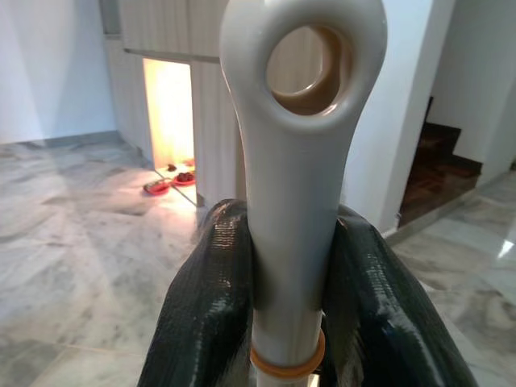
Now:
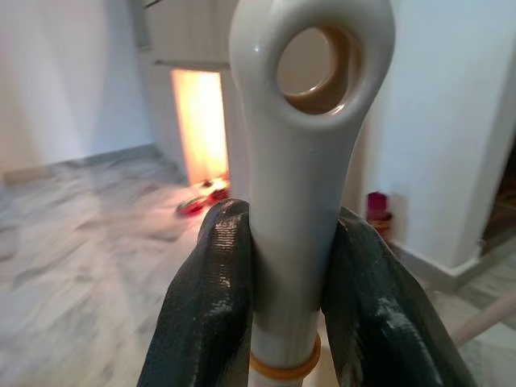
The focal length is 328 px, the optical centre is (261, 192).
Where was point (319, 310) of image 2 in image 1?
on the gripper
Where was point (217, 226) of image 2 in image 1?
on the gripper
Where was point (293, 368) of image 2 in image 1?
on the gripper
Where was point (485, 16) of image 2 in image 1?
[400, 37]
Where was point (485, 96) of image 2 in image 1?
[400, 97]
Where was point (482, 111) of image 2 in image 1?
[398, 109]
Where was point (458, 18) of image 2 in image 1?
hidden
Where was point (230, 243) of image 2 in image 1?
on the gripper
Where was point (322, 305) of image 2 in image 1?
on the gripper
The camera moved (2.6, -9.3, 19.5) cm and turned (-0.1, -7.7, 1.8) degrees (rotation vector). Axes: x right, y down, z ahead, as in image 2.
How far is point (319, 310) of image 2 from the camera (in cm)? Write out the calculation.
In image 1: it moves with the camera, so can't triangulate
Depth by eye ≈ 8.8 cm
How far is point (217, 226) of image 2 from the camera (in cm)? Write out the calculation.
In image 1: it moves with the camera, so can't triangulate
Depth by eye ≈ 7.1 cm
